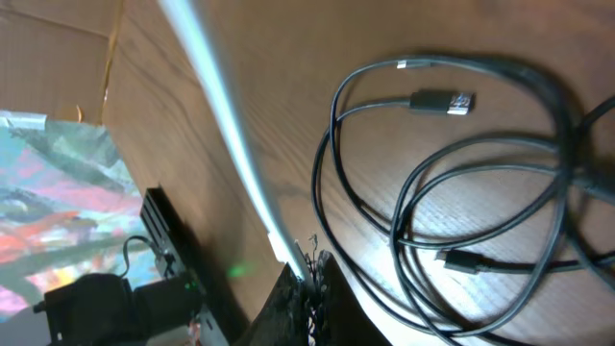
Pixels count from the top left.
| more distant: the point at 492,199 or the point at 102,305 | the point at 102,305 |
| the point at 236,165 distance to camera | 37.8 cm |
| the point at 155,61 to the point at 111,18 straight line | 22.7 cm |
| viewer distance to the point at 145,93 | 56.3 cm |
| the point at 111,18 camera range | 64.7 cm |
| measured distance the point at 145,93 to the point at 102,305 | 38.3 cm |
